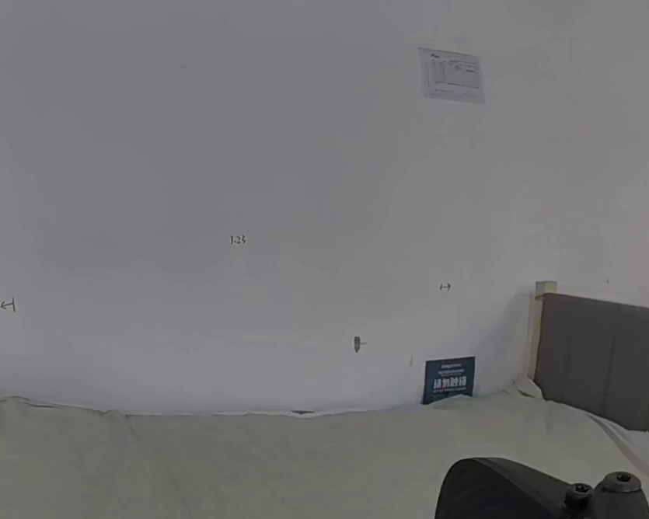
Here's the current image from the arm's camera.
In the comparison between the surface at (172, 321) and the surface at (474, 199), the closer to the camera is the surface at (172, 321).
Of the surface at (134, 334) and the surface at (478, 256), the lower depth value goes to the surface at (134, 334).
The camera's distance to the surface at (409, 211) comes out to 4.2 ft.
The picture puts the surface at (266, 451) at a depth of 2.9 ft.
